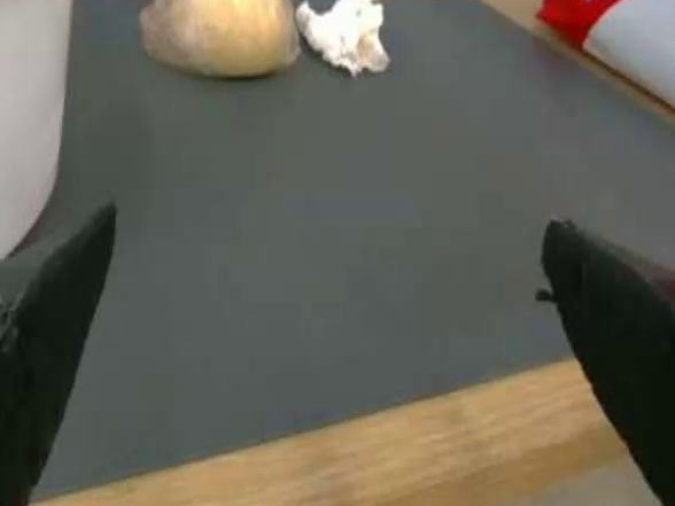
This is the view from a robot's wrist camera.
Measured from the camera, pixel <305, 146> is 308 millimeters away.
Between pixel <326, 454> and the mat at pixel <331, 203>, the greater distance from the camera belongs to the mat at pixel <331, 203>.
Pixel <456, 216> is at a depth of 287 millimeters.
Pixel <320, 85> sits 369 millimeters from the camera.
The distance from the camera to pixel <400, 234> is 266 millimeters.
